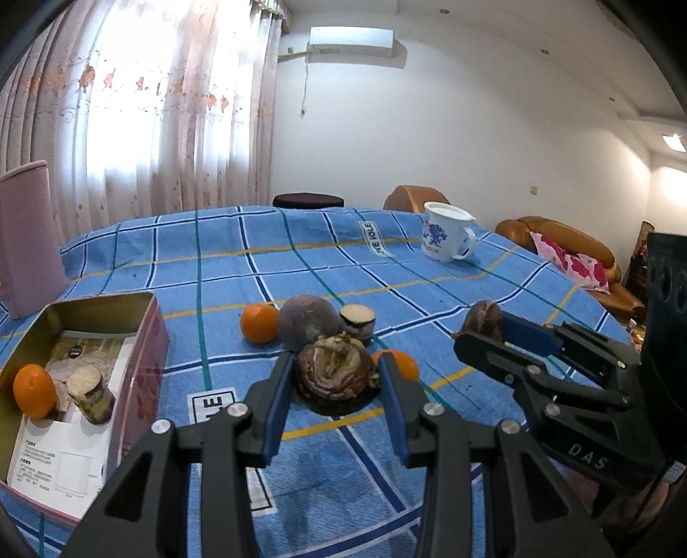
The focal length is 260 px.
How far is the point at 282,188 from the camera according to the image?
2428 mm

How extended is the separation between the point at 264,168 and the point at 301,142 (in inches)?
17.81

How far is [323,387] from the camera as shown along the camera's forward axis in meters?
0.10

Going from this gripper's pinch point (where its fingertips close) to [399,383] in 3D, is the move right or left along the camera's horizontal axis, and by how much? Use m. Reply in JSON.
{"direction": "right", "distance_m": 0.024}

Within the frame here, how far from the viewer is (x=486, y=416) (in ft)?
0.52

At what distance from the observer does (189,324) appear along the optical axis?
0.23 metres

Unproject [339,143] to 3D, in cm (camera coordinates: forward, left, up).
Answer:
(221.3, -3.8, 143.4)

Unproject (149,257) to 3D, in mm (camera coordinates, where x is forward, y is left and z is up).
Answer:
(335, 294, 57)

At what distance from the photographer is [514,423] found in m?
0.06

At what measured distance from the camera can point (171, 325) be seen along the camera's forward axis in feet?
0.73

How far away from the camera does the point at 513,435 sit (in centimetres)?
5.8

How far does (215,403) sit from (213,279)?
0.20 m

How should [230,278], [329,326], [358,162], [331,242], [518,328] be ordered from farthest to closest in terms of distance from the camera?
[358,162], [331,242], [230,278], [329,326], [518,328]

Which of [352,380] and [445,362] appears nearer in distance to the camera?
[352,380]

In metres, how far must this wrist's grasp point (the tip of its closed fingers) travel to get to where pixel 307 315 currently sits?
0.07

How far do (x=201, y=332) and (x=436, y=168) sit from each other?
8.548 ft

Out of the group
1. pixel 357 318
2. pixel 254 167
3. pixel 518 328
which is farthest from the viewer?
pixel 254 167

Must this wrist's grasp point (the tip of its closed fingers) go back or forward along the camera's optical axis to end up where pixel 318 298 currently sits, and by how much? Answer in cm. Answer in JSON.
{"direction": "forward", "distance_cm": 8.0}

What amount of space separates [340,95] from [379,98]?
1.236ft

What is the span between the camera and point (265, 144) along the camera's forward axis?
6.739 ft

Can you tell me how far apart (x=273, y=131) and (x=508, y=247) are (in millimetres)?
2437

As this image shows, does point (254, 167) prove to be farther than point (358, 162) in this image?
No

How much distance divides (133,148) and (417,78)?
2.42 m

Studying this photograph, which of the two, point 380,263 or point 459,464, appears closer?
point 459,464

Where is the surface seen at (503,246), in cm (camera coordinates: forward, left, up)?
(45.0, -34.1, 9.5)

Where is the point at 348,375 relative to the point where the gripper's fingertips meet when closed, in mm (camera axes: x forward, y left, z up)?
(-25, -6, 1)

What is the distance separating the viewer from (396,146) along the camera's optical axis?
216.9cm
